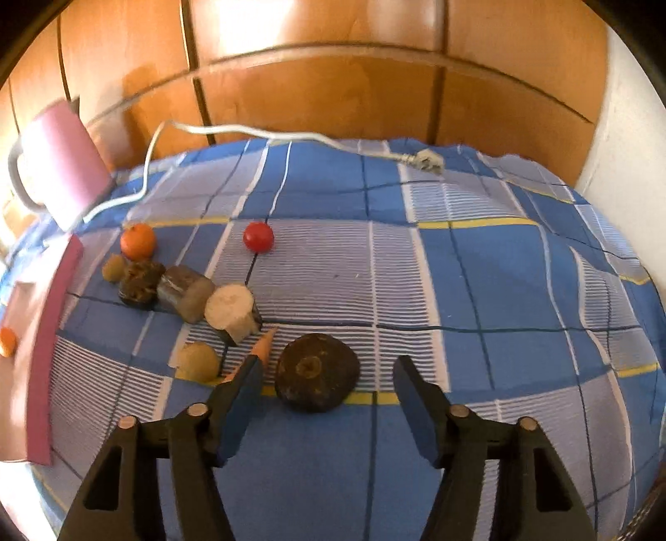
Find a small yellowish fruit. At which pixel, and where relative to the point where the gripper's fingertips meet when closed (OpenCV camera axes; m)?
(113, 267), offset (-0.208, -0.059, 0.054)

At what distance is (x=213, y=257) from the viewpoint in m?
0.209

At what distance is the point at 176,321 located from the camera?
0.555 ft

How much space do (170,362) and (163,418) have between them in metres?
0.040

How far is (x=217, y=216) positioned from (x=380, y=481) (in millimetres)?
267

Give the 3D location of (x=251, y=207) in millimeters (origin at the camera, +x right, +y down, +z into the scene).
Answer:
(-79, -88, 250)

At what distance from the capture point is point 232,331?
14.7 centimetres

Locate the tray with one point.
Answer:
(50, 316)

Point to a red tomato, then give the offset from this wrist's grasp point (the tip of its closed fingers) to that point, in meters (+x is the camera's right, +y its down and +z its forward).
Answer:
(259,236), offset (-0.056, -0.080, 0.069)

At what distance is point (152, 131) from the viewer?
0.345 metres

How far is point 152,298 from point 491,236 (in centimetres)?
29.9

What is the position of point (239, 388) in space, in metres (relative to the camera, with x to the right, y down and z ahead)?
(-0.032, 0.035, 0.084)

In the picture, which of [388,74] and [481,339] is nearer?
[481,339]

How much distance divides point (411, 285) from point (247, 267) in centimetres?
12.9

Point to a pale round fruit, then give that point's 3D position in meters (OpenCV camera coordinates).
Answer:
(198, 361), at (-0.073, 0.040, 0.129)

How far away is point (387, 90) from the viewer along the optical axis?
0.985ft

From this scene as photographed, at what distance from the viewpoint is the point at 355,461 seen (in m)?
0.112

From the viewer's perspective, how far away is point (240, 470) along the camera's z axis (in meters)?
0.108

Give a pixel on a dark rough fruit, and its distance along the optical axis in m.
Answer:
(139,284), 0.164 m

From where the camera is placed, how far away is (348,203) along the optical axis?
0.808ft

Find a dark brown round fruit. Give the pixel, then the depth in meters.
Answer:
(318, 371), 0.123 meters

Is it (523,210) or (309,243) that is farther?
(523,210)

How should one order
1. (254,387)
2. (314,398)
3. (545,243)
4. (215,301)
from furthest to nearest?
(545,243) → (215,301) → (314,398) → (254,387)
